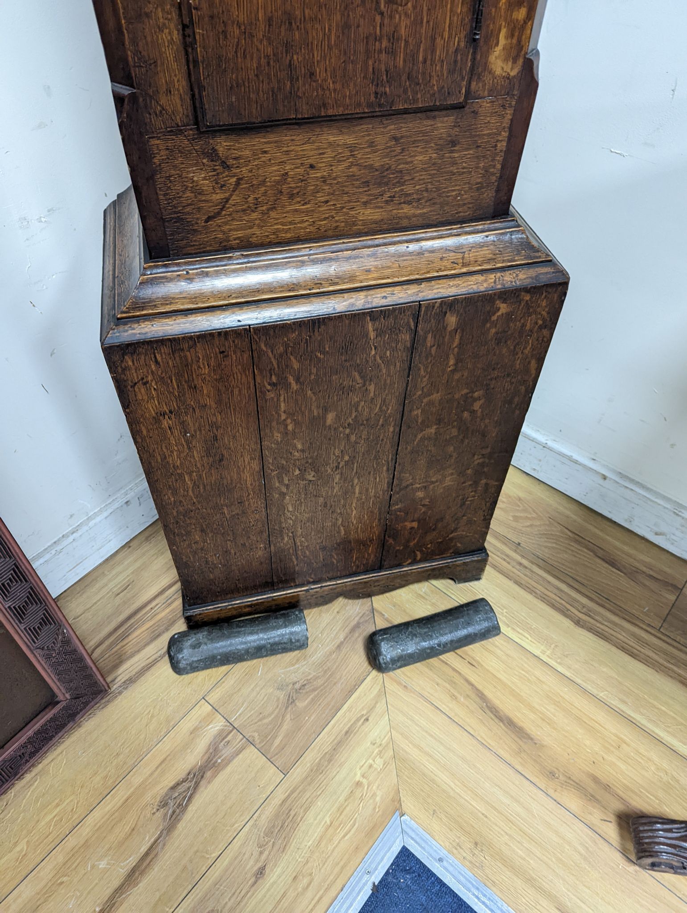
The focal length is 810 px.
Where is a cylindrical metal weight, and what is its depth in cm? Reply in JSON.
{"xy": [236, 642], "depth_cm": 100.8}
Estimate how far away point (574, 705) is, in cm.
100.6
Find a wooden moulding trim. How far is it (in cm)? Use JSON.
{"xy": [329, 305], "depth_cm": 74.0}
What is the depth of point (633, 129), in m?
0.910
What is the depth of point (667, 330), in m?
1.009
